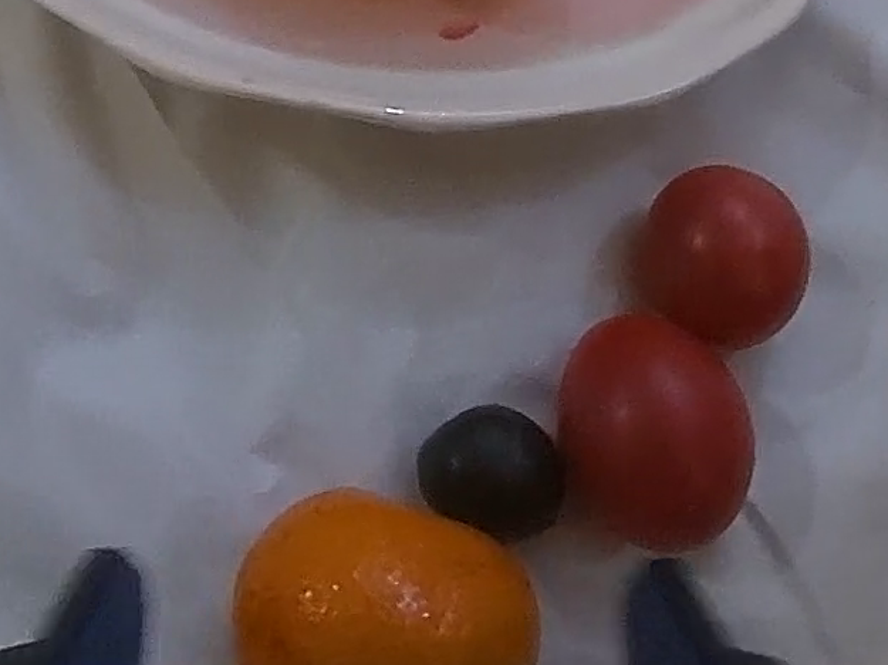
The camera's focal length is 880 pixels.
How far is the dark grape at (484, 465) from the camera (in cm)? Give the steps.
Actual size ≈ 2.4 cm
Edge pixels: (425, 439), (562, 500)
Size in pixels = √((562 − 425)² + (500 − 439)²) = 150 px
Depth = focal length × actual size ÷ size in pixels = 880 × 2.4 ÷ 150 = 14.1 cm
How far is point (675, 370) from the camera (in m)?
0.13
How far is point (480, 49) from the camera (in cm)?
15.4
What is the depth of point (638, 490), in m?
0.13
